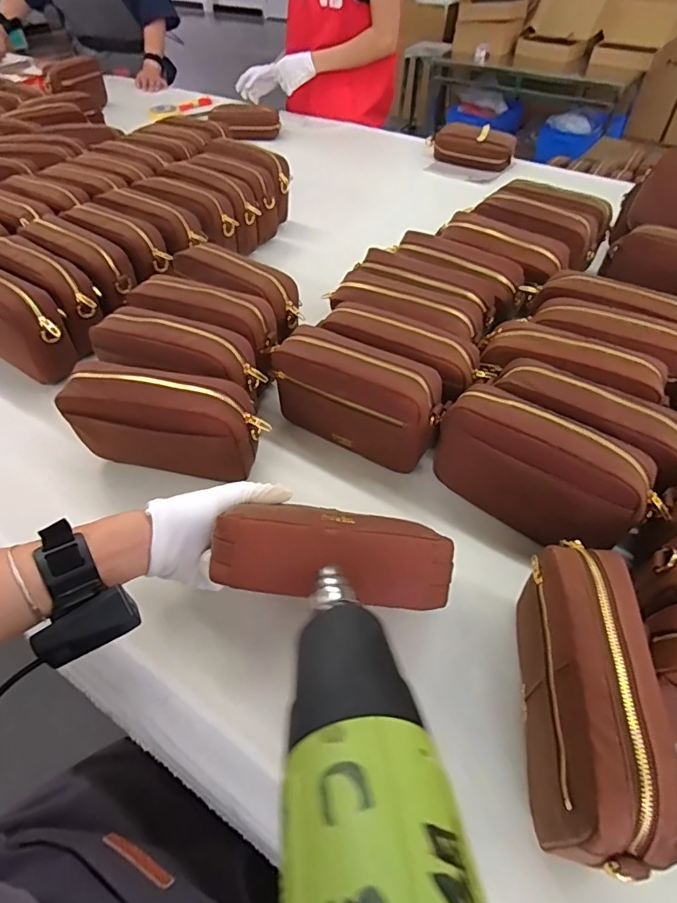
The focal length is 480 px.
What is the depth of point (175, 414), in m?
0.497
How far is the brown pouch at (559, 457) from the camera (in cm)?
48.1
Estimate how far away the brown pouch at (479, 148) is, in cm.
124.0
